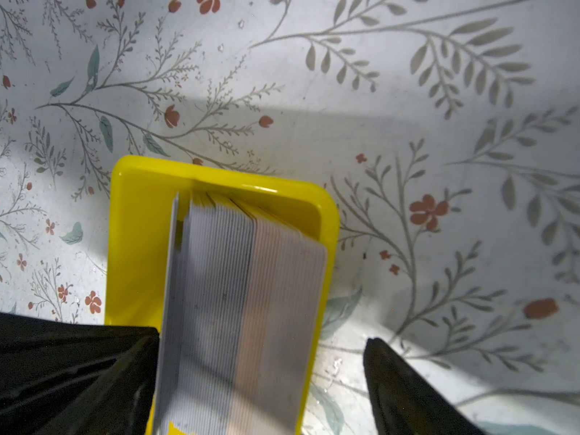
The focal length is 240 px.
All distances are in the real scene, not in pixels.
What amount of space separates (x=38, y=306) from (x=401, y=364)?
0.883ft

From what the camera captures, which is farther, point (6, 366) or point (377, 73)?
point (377, 73)

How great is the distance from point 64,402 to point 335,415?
0.121m

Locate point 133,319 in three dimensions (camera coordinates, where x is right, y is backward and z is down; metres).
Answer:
(-0.076, -0.111, 0.046)

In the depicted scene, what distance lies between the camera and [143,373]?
7.8cm

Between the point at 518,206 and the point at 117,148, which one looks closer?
the point at 518,206

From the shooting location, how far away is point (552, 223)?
0.312 ft

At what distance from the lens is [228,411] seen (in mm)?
85

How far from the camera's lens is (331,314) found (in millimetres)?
119

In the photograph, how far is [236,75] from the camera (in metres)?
0.120

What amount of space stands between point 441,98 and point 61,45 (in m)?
0.235

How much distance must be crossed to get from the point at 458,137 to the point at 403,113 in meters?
0.022

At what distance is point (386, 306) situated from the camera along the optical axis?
0.368 ft

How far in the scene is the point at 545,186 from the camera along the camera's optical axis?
0.095 m

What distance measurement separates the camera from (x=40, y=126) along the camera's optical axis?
0.165 metres

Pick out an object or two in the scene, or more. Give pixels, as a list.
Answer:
- small bright-yellow tray (138, 226)

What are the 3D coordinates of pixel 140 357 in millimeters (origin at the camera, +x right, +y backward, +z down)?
(-50, -76, 43)

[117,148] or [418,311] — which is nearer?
[418,311]
